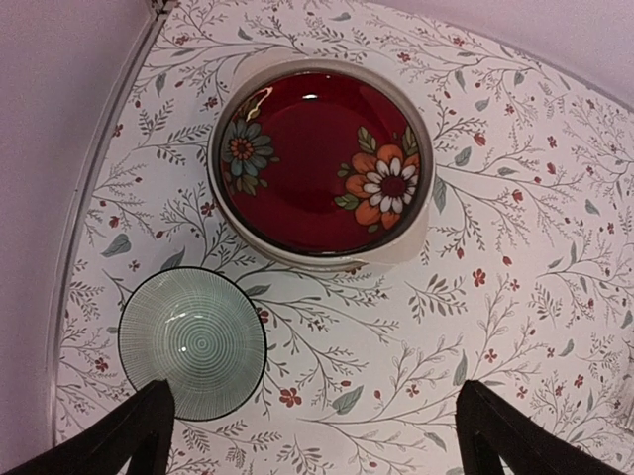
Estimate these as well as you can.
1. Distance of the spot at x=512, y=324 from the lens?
Estimated at 11.4in.
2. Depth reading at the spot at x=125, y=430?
About 2.5in from the camera.
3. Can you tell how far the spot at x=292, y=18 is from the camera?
It's roughly 13.7in from the lens.
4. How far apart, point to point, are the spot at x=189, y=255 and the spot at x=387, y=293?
Roughly 7.0in in a straight line.
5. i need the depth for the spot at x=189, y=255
I'd estimate 11.2in.
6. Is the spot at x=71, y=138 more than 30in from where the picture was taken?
No.
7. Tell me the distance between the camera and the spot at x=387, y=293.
Roughly 11.4in from the viewpoint.
